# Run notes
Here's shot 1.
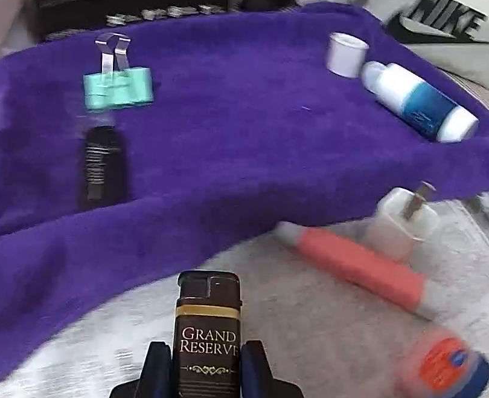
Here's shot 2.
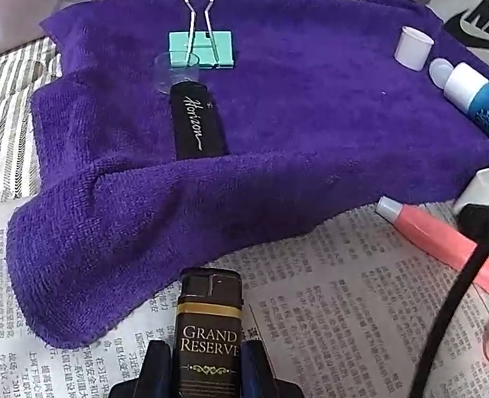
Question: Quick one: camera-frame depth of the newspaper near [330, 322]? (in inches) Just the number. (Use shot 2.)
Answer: 5.3

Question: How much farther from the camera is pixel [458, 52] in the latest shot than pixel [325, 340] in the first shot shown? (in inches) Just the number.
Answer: 5.9

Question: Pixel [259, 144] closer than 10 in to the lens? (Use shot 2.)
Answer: yes

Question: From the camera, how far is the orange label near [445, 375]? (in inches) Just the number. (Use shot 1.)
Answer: 4.6

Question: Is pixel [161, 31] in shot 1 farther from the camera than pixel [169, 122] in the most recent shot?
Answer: yes

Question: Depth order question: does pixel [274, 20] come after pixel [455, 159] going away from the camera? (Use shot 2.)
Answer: yes

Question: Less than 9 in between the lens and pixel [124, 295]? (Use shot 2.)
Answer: yes

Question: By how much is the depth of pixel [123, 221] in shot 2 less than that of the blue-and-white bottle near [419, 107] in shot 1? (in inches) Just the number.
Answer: 5.0

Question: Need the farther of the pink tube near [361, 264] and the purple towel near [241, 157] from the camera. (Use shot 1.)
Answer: purple towel

